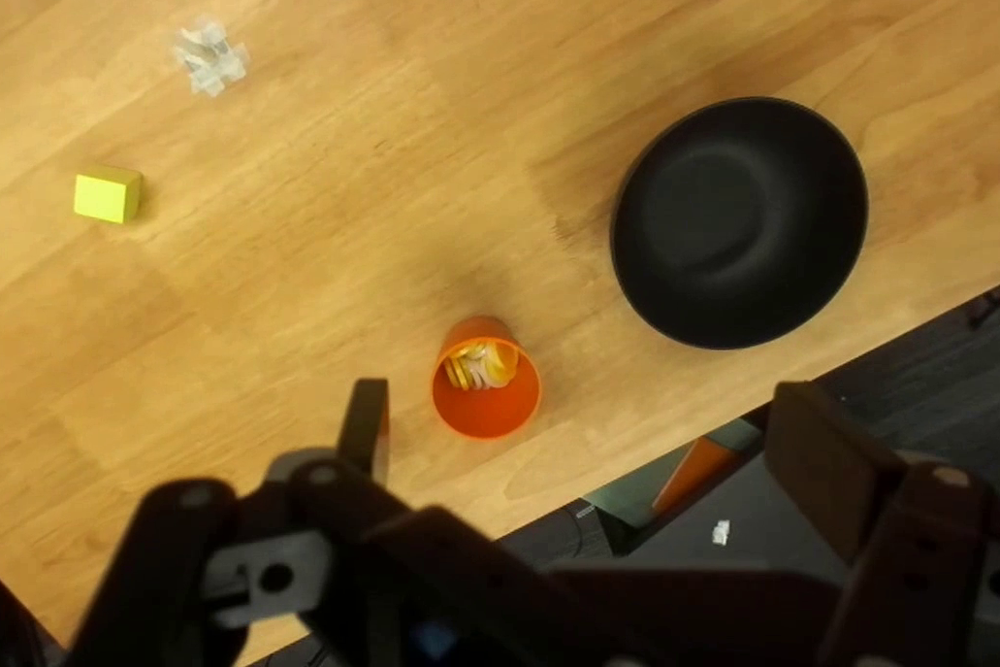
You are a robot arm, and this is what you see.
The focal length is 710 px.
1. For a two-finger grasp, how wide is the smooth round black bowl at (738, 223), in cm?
16.3 cm
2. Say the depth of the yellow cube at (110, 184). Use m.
0.500 m or so.
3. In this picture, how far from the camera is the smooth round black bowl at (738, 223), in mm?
Maybe 541 mm.
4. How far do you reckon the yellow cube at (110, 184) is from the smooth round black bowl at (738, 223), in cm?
Estimated: 46.1 cm.
